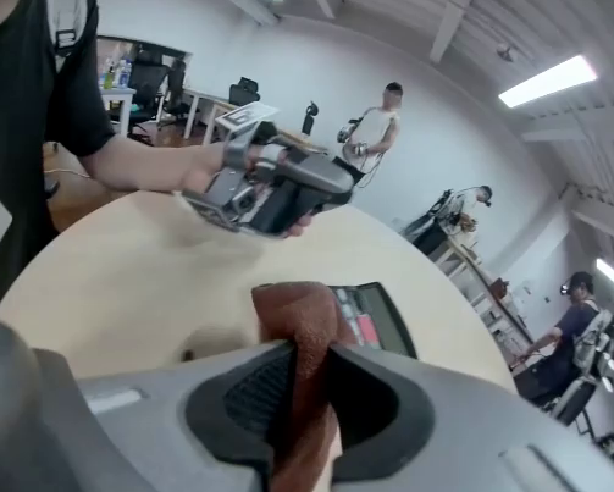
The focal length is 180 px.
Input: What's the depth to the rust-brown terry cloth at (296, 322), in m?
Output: about 0.100m
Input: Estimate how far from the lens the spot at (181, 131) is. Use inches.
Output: about 105.3in
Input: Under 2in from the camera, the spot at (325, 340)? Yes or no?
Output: no
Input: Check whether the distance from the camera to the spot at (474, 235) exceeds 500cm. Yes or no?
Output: no
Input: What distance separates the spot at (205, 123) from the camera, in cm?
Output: about 324.5cm
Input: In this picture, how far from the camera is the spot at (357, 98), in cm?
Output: about 238.9cm
